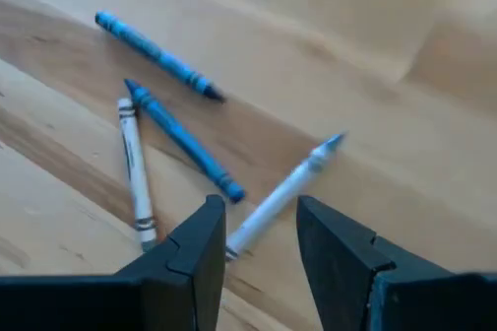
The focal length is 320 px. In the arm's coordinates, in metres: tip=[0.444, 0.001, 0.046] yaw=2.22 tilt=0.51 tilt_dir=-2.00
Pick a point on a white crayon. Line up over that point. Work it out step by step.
White crayon: pixel (259, 221)
Where the gripper would land: (282, 199)
Offset right in the picture ≈ -0.011 m
Offset up in the picture ≈ -0.010 m
Picture right, in the arm's axes = (cos(yaw), sin(yaw)) = (cos(2.22), sin(2.22)) = (-0.605, 0.797)
Picture up, in the arm's axes = (-sin(yaw), cos(yaw)) = (-0.797, -0.605)
Move = offset right · picture right + offset up · picture up = -0.011 · (-0.605, 0.797) + (-0.010) · (-0.797, -0.605) = (0.015, -0.003) m
Target = tip + move = (0.444, 0.001) + (0.015, -0.003) = (0.459, -0.002) m
Distance to move = √(0.015² + (-0.003)²) = 0.015 m
Lined up to begin with (within 0.02 m)? 0.015 < 0.02, so yes
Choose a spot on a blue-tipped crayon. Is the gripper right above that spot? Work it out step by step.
Blue-tipped crayon: pixel (143, 99)
Where the gripper would land: (282, 199)
Offset right in the picture ≈ -0.074 m
Offset up in the picture ≈ 0.053 m
Picture right, in the arm's axes = (cos(yaw), sin(yaw)) = (cos(2.22), sin(2.22)) = (-0.605, 0.797)
Picture up, in the arm's axes = (-sin(yaw), cos(yaw)) = (-0.797, -0.605)
Move = offset right · picture right + offset up · picture up = -0.074 · (-0.605, 0.797) + 0.053 · (-0.797, -0.605) = (0.003, -0.091) m
Target = tip + move = (0.444, 0.001) + (0.003, -0.091) = (0.447, -0.090) m
Distance to move = √(0.003² + (-0.091)²) = 0.091 m
Lined up (within 0.02 m)? 0.091 ≥ 0.02, so no
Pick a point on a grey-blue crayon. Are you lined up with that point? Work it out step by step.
Grey-blue crayon: pixel (107, 21)
Where the gripper would land: (282, 199)
Offset right in the picture ≈ -0.096 m
Offset up in the picture ≈ 0.100 m
Picture right, in the arm's axes = (cos(yaw), sin(yaw)) = (cos(2.22), sin(2.22)) = (-0.605, 0.797)
Picture up, in the arm's axes = (-sin(yaw), cos(yaw)) = (-0.797, -0.605)
Move = offset right · picture right + offset up · picture up = -0.096 · (-0.605, 0.797) + 0.100 · (-0.797, -0.605) = (-0.022, -0.137) m
Target = tip + move = (0.444, 0.001) + (-0.022, -0.137) = (0.422, -0.136) m
Distance to move = √((-0.022)² + (-0.137)²) = 0.139 m
Lined up (within 0.02 m)? 0.139 ≥ 0.02, so no
